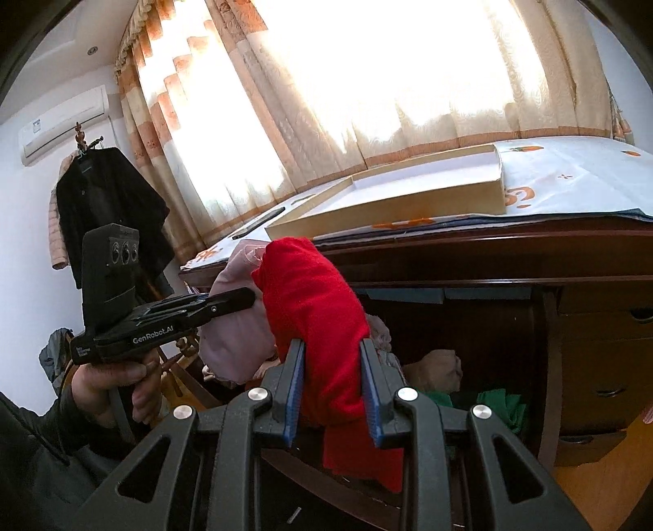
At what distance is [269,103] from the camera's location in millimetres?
713

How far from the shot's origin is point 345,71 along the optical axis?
53.9 cm

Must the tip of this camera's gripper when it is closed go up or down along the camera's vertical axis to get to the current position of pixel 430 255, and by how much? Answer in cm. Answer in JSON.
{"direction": "up", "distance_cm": 5.8}

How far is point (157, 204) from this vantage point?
1045mm

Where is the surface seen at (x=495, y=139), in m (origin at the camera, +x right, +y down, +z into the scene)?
(0.443, -0.375, 0.476)

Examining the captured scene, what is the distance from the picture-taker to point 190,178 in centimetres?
119.3

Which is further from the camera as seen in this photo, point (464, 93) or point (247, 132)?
point (247, 132)

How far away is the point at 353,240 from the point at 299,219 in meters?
0.083

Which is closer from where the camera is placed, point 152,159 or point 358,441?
point 358,441

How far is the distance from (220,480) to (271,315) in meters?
0.086

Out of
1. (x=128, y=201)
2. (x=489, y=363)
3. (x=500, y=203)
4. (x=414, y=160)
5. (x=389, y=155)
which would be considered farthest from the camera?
(x=128, y=201)

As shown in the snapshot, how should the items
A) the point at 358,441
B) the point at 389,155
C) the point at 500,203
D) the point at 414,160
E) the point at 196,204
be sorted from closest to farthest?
the point at 358,441, the point at 500,203, the point at 414,160, the point at 389,155, the point at 196,204

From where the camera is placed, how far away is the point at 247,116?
0.791 meters

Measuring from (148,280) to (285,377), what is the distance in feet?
4.574

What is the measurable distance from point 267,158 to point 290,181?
0.439 feet

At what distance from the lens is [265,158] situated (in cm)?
88.9

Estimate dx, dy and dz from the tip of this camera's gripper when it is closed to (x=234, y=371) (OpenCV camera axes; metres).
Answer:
(-0.066, 0.026, 0.031)

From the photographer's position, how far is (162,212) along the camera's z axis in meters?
1.070

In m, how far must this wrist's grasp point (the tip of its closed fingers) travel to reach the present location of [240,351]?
0.072

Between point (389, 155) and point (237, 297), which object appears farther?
point (389, 155)

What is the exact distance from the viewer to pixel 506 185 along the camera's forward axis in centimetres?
20.3

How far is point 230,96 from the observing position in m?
0.756

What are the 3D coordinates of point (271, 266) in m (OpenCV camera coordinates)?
(-0.029, -0.007, 0.125)

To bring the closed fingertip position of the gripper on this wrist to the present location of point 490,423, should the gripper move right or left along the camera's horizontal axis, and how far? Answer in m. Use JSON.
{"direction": "right", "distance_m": 0.046}

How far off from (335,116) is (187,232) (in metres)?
1.298

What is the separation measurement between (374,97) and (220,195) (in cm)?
87.2

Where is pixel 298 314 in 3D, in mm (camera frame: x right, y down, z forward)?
(-13, 14, 107)
